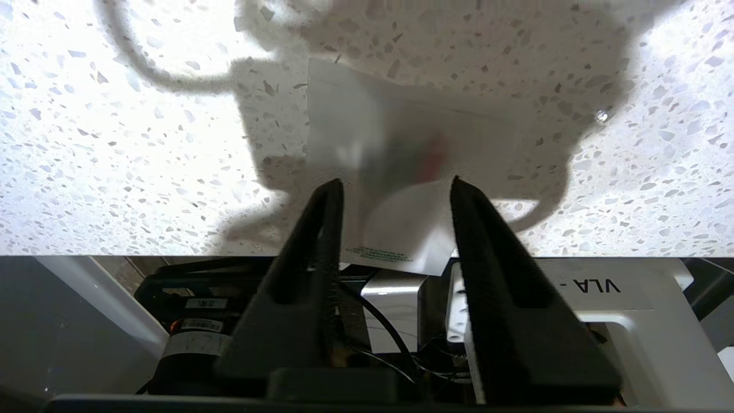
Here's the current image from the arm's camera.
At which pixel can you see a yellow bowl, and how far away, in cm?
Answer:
no yellow bowl visible
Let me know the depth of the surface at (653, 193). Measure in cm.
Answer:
14.5
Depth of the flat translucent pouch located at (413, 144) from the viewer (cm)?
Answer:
13.2
